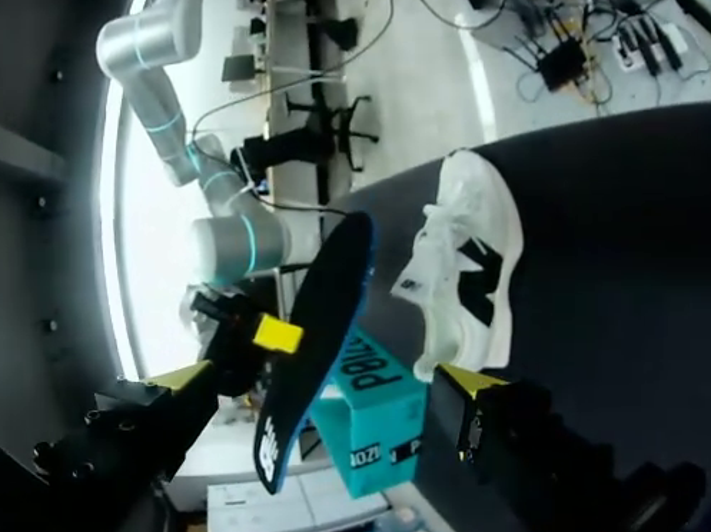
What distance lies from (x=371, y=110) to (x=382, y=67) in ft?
1.269

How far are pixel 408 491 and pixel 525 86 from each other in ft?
9.889

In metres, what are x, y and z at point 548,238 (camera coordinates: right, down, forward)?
(0.218, -0.029, 0.288)

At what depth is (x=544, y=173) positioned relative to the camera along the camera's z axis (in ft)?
0.918

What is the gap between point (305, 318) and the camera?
0.249m

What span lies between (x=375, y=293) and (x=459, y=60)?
4.355ft

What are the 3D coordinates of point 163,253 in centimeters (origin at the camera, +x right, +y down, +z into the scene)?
(-208.9, -11.9, 283.5)

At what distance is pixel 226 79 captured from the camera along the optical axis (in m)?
2.497

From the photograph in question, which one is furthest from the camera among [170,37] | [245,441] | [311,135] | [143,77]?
[245,441]

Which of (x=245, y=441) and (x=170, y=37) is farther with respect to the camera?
(x=245, y=441)

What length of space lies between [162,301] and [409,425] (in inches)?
127.96

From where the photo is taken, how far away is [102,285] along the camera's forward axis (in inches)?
85.38

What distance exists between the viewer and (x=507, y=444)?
0.185 feet

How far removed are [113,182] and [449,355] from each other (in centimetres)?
336.0

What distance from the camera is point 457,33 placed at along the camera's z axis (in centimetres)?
118.0

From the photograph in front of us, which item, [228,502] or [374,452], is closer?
[374,452]

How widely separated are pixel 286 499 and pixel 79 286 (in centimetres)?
322.7

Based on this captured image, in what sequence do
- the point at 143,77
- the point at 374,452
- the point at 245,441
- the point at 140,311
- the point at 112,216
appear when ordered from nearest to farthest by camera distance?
1. the point at 143,77
2. the point at 374,452
3. the point at 112,216
4. the point at 140,311
5. the point at 245,441

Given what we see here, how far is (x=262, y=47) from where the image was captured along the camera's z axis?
8.794 feet

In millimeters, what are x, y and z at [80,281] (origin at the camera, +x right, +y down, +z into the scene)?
(-2890, 197, 2220)

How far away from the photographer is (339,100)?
2.777 meters

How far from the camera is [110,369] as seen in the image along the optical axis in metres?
2.449

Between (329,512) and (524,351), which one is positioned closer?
(524,351)
